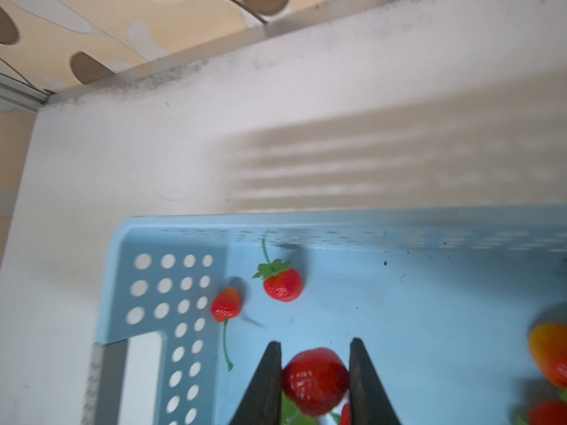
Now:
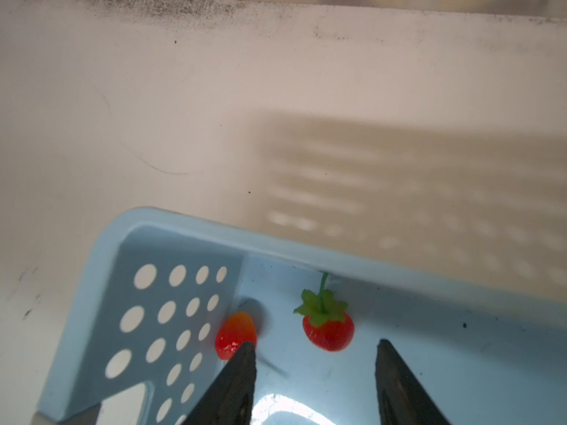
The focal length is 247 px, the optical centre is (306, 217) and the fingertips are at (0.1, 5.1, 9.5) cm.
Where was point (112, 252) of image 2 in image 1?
[116, 247]
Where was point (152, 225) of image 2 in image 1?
[140, 226]
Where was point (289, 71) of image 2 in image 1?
[242, 101]
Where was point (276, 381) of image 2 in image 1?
[259, 333]
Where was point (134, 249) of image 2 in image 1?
[132, 244]
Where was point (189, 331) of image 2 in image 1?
[187, 300]
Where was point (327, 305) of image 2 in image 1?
[275, 267]
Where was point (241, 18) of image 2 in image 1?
[206, 72]
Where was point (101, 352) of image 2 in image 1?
[121, 307]
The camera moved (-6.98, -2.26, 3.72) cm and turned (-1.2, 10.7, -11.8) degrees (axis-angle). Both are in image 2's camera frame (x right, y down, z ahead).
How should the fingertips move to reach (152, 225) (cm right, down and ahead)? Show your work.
Match in image 1: (140, 226)
Lens distortion: small
With the camera's turn undone = (140, 226) rotated by (1.2, -10.7, 11.8) degrees = (65, 177)
Shift in x = 65 - 152 = -87 px
Pixels from centre = 65 - 306 = -241 px
Depth = (focal length · move right - pixels from centre · move ahead) / shift = (247 · (-6.98) - (-241) · 3.72) / (-87) = (-1724.06 - (-896.52)) / (-87) = -827.54 / (-87) = 9.5 cm
Right of the camera = (x - centre x) · depth / focal length = (152 - 306) · 9.5 / 247 = -5.9 cm
Down from the camera = (y - centre y) · depth / focal length = (225 - 217) · 9.5 / 247 = 0.3 cm
Offset = (right, down, depth) - fingertips = (-5.9, 0.3, 9.5) - (0.1, 5.1, 9.5) = (-6.0, -4.8, 0.0) cm
Is that point where the fingertips would close? no
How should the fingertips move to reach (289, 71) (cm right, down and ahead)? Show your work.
Match in image 1: (242, 101)
Lens distortion: small
With the camera's turn undone = (242, 101) rotated by (1.2, -10.7, 11.8) degrees = (217, 71)
Shift in x = 217 - 289 = -72 px
Pixels from centre = 217 - 306 = -89 px
Depth = (focal length · move right - pixels from centre · move ahead) / shift = (247 · (-6.98) - (-89) · 3.72) / (-72) = (-1724.06 - (-331.08)) / (-72) = -1392.98 / (-72) = 19.3 cm
Right of the camera ≈ -1.3 cm
Down from the camera ≈ -10.7 cm
Offset = (right, down, depth) - fingertips = (-1.3, -10.7, 19.3) - (0.1, 5.1, 9.5) = (-1.4, -15.8, 9.8) cm
Is that point where the fingertips would close? no
